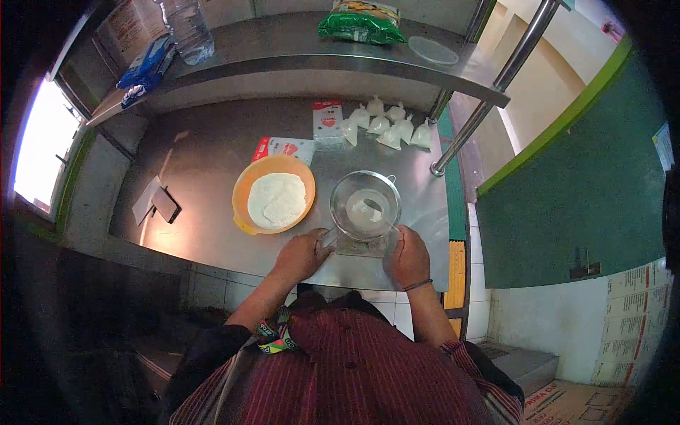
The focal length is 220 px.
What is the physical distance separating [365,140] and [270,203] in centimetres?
38.1

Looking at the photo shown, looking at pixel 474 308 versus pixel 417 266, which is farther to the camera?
pixel 474 308

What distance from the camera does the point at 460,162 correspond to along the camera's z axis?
5.331ft

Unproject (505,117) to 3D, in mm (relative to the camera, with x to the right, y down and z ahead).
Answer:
(1224, -785, 1220)

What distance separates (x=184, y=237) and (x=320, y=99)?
696mm

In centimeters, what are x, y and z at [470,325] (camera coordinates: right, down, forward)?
(87.9, 76.5, 123.5)

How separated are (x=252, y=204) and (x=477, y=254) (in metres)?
1.50

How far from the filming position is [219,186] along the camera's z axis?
654mm

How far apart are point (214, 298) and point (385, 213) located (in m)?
1.37

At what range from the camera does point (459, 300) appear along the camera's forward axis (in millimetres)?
1295

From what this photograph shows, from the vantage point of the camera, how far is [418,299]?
0.41 m

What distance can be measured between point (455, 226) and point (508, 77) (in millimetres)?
1338

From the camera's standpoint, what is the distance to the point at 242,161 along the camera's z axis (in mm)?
683

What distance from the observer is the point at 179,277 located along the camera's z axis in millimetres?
1075

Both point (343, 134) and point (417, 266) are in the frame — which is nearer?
point (417, 266)

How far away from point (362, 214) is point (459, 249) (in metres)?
1.17

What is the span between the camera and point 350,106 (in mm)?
745

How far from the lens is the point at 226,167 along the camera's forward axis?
2.177ft

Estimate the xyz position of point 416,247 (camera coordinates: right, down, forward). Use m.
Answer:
(0.145, 0.060, 0.440)

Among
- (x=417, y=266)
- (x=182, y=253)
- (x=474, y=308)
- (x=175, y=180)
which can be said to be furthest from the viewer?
(x=474, y=308)

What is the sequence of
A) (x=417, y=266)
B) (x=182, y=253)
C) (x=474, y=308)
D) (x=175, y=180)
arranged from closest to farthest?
(x=417, y=266) < (x=182, y=253) < (x=175, y=180) < (x=474, y=308)

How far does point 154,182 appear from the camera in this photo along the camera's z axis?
0.60 metres
